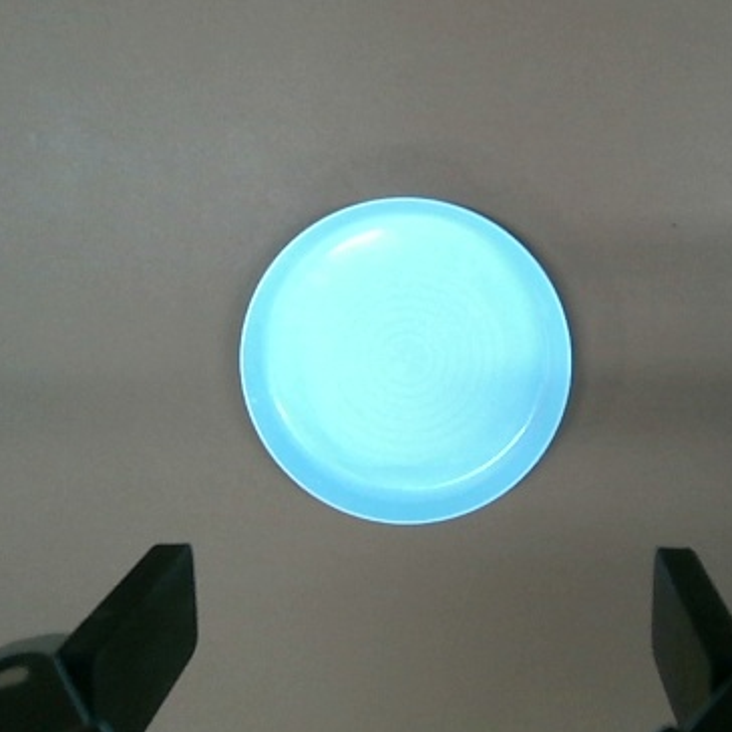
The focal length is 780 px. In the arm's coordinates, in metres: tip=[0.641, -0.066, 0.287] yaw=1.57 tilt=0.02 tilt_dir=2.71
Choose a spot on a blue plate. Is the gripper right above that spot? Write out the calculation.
Blue plate: pixel (407, 362)
Spot straight below the gripper: (451, 371)
Error right in the image ~ -0.025 m
Error up in the image ~ 0.005 m
Image right, in the arm's axes = (cos(yaw), sin(yaw)) = (cos(1.57), sin(1.57)) = (0.001, 1.000)
Image up, in the arm's axes = (-sin(yaw), cos(yaw)) = (-1.000, 0.001)
Move = error right * image right + error up * image up = -0.025 * (0.001, 1.000) + 0.005 * (-1.000, 0.001) = (-0.005, -0.025) m
New position = tip + move = (0.641, -0.066) + (-0.005, -0.025) = (0.636, -0.091) m
Distance to move = sqrt((-0.005)**2 + (-0.025)**2) = 0.025 m
Lined up (within 0.02 m)? 0.025 >= 0.02, so no
